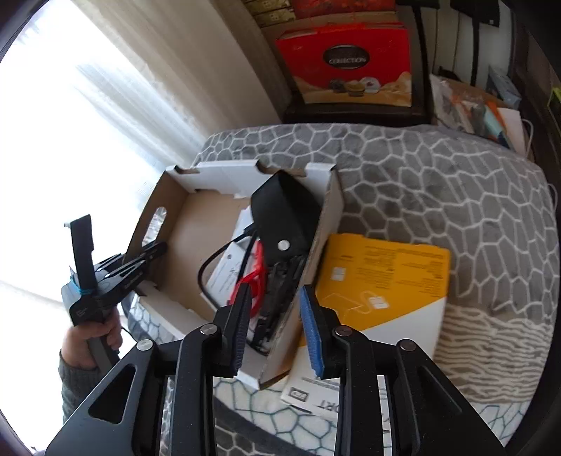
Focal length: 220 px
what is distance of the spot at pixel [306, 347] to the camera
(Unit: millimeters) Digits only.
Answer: 144
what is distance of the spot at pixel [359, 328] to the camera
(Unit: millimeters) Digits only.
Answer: 134
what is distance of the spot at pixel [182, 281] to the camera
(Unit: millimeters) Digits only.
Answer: 266
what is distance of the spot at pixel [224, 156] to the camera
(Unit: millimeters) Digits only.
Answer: 332
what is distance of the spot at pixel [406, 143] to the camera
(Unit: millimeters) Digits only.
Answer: 212
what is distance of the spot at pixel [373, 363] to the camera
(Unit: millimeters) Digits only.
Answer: 56
